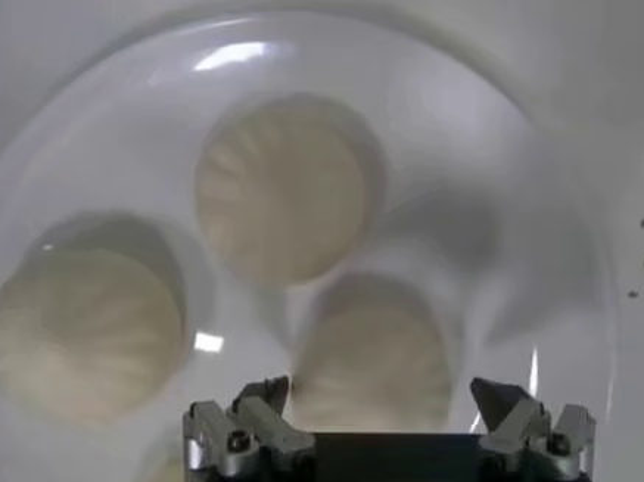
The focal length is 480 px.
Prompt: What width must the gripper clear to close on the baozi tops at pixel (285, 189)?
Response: 0.084 m

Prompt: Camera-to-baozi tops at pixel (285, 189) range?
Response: 0.237 m

